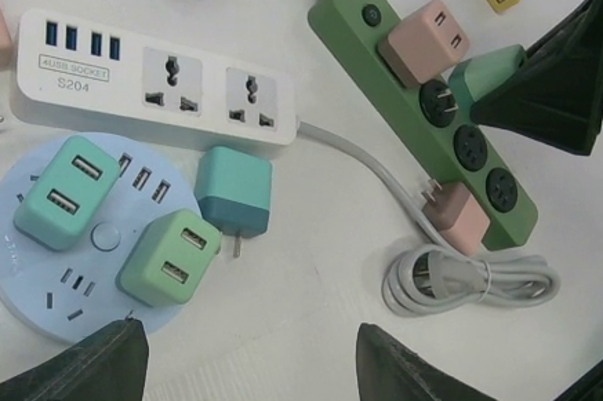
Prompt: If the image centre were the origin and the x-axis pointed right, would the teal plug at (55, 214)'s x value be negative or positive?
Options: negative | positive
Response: negative

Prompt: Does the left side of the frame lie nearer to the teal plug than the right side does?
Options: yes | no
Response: yes

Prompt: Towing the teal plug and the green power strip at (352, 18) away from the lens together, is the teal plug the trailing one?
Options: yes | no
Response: yes

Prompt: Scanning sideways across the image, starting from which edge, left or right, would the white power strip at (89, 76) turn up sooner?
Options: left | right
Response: left

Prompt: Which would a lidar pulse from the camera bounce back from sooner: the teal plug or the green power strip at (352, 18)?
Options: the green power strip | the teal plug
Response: the teal plug

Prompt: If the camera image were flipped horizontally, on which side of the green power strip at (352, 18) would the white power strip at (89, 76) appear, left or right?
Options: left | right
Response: right

